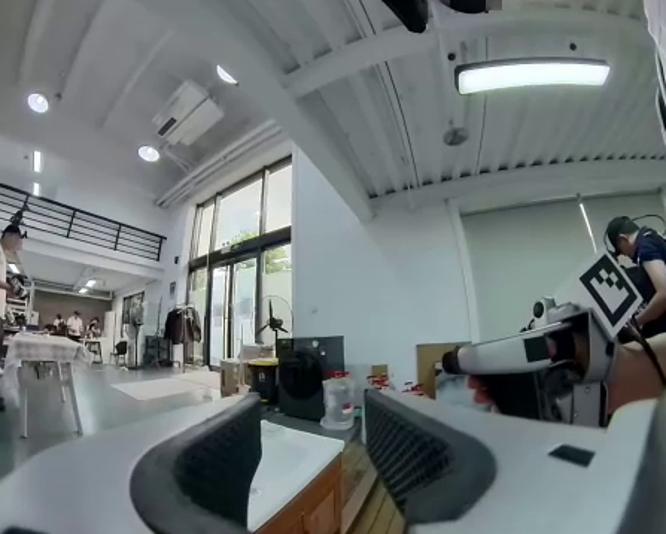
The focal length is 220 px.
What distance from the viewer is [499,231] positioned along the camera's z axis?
8.103 ft

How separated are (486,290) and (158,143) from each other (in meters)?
7.262

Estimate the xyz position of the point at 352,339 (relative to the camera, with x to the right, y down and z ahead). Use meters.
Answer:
(0.252, 0.902, 2.725)

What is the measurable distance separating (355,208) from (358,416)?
2311 millimetres

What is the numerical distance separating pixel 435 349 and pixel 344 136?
2.338m

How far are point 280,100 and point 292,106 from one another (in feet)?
0.308

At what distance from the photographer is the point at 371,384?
1.985 metres

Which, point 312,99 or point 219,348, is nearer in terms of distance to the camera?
point 312,99

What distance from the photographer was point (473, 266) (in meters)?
2.505

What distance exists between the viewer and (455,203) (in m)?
2.589

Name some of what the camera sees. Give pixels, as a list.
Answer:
- cabinet [298, 501]

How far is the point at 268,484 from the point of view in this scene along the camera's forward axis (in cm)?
43.7

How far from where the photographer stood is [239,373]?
2.626 metres

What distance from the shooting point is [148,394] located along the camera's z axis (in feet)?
6.957

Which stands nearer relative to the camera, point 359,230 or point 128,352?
point 359,230

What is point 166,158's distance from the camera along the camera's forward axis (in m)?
4.805

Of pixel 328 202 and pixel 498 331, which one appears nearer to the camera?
pixel 498 331

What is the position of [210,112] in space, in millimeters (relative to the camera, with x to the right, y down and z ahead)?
(-2344, -3152, 3679)
